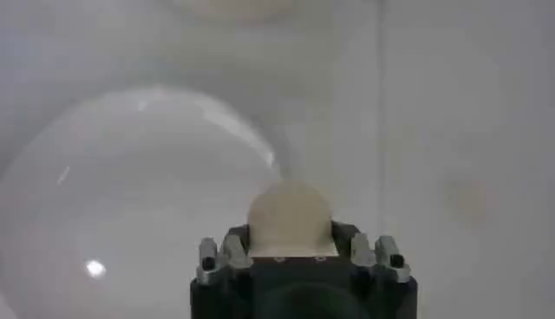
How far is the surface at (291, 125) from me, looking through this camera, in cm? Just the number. 41
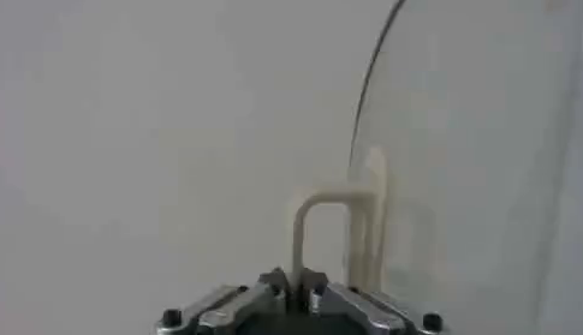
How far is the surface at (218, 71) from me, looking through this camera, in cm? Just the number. 53
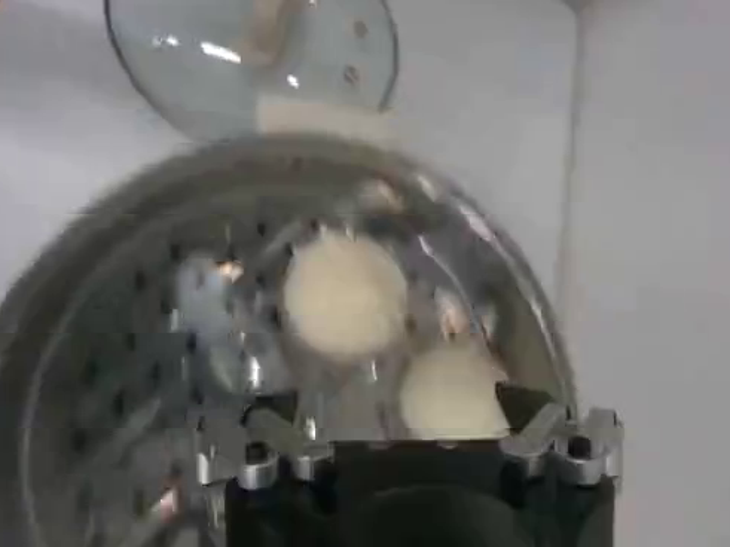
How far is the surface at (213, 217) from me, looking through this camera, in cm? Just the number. 30
